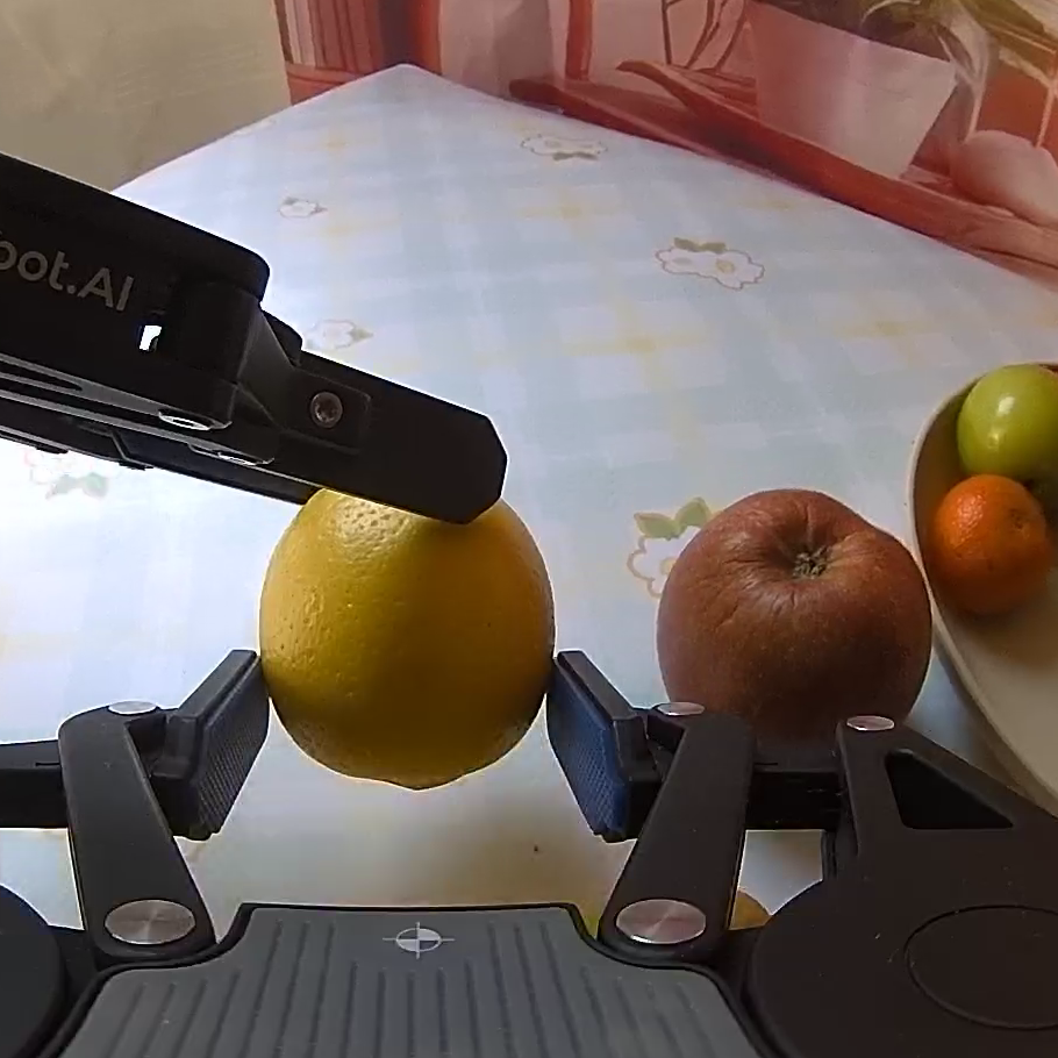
[request] Keeping the camera still, which direction would the green apple at (1019, 420) have to move to be centred left-to-right in the image? Choose left or right.
[A] right
[B] left
[reply] B
[request] Is the measured width of the yellow fruit at (405, 635) below 100mm?
[A] No
[B] Yes
[reply] B
[request] Picture-wise, does getting the green apple at (1019, 420) to the yellow fruit at (405, 635) require moving it down or up?
[A] up
[B] down
[reply] B
[request] Going by the photo, to move the green apple at (1019, 420) to where the yellow fruit at (405, 635) is, would you go right or left?
[A] left
[B] right
[reply] A
